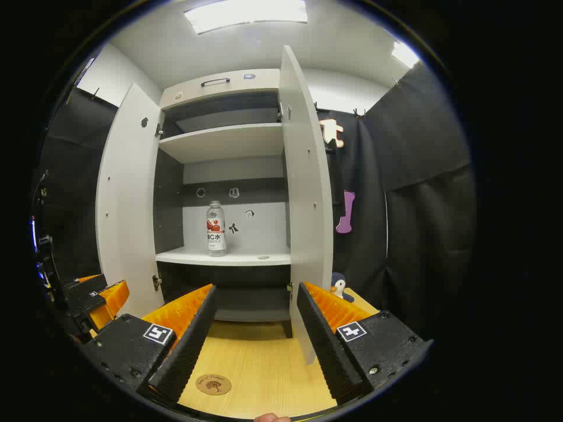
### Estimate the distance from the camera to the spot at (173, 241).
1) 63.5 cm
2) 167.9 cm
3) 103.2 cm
1

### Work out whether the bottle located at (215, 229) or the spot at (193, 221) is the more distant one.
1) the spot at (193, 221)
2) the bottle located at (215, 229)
1

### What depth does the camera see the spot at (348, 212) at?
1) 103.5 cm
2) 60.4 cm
1

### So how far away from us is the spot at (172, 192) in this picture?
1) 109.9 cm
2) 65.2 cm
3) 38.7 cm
2

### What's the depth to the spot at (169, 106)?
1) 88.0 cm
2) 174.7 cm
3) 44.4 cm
3

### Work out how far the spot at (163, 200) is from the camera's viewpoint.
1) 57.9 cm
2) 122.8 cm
1

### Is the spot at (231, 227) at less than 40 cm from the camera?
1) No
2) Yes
1

